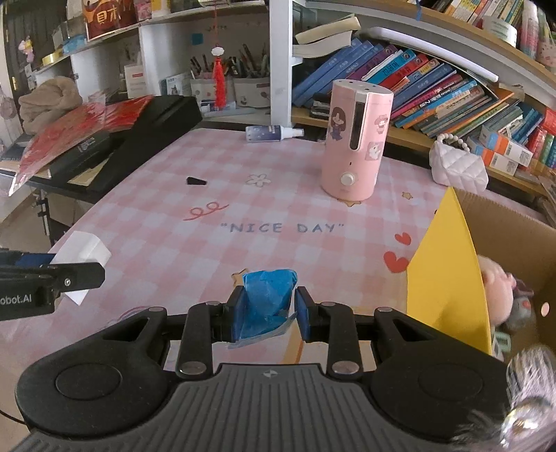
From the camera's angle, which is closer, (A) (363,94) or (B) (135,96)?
(A) (363,94)

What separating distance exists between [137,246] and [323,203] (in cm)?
26.0

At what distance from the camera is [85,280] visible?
13.7 cm

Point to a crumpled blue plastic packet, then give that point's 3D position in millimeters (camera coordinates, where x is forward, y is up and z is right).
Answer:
(267,300), at (132, -36, 0)

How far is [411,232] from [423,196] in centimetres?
11.0

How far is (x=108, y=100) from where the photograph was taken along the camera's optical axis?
723 mm

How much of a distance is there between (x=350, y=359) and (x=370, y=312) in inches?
7.89

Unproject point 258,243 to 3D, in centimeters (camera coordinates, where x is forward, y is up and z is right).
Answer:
(30.6, -1.4, -1.1)

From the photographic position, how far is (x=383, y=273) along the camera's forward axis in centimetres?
27.1

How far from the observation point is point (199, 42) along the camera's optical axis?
69.6cm

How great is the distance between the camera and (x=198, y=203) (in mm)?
363

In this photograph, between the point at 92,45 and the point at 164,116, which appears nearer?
the point at 164,116

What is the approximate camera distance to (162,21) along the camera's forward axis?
497 millimetres

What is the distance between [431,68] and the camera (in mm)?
393

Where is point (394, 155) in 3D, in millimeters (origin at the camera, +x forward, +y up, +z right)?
(500, 162, 275)

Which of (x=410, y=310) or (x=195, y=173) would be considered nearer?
(x=410, y=310)

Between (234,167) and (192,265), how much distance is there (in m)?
0.21

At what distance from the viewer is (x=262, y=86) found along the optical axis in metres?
0.63
